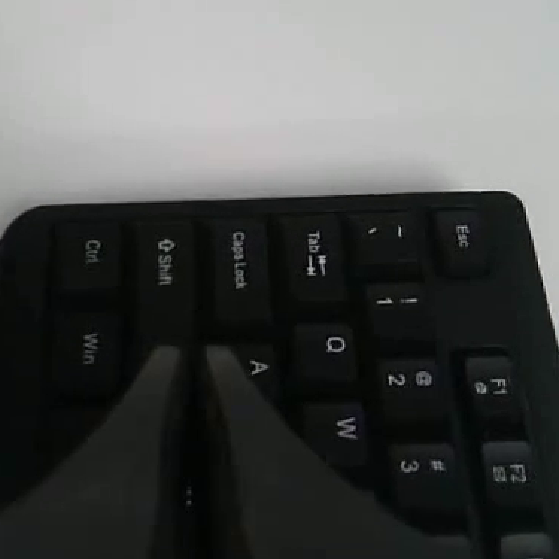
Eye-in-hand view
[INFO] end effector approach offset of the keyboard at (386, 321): 2.3 inches.
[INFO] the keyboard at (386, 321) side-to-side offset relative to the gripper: 1.9 inches to the right.
